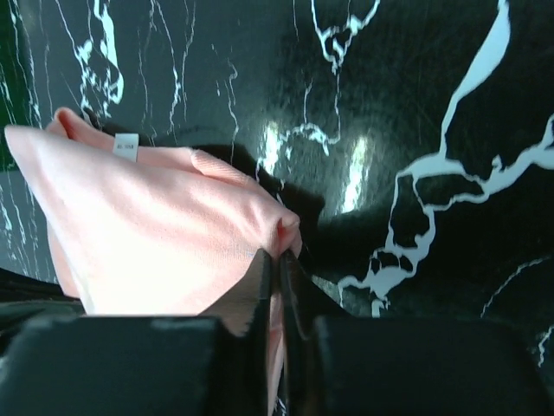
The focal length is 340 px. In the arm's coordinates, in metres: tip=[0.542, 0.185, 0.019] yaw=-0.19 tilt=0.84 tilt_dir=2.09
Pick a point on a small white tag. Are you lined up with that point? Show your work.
Small white tag: at (126, 147)
Where the gripper would land, going straight down: (285, 251)
Gap right in the image ≈ -0.111 m
Gap up in the image ≈ 0.043 m
Image right, in the arm's axes = (cos(yaw), sin(yaw)) = (cos(-0.19), sin(-0.19)) = (0.982, -0.189)
Image up, in the arm's axes = (-sin(yaw), cos(yaw)) = (0.189, 0.982)
Move = gap right × image right + gap up × image up = -0.111 × (0.982, -0.189) + 0.043 × (0.189, 0.982) = (-0.101, 0.063) m
Goal = tip + move = (0.542, 0.185) + (-0.101, 0.063) = (0.441, 0.248) m
Length of the move = √((-0.101)² + 0.063²) = 0.119 m
Lined up (within 0.02 m)? 0.119 ≥ 0.02, so no
